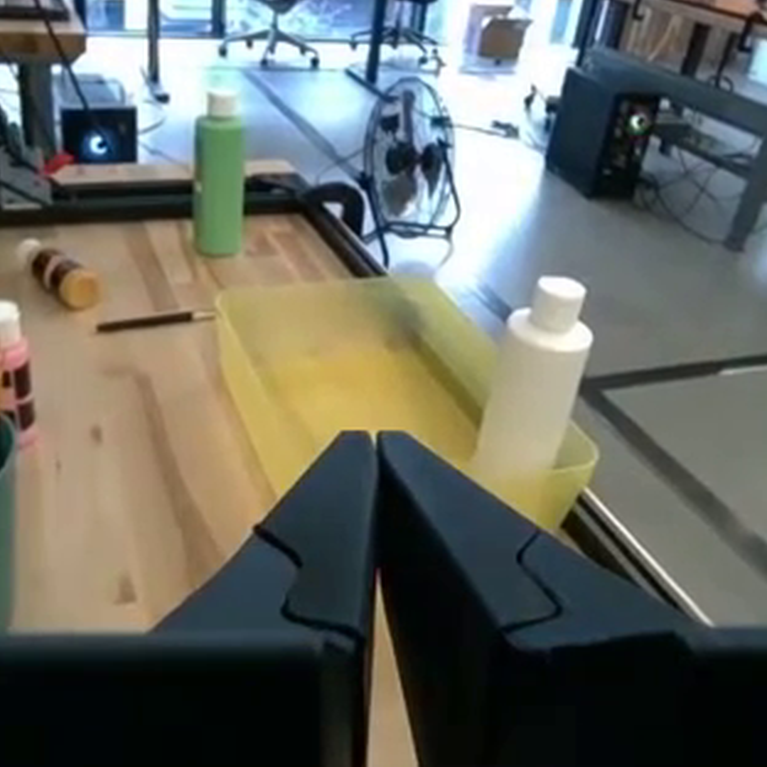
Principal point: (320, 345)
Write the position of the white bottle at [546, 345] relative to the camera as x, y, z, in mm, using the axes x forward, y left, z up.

(448, -130, -6)

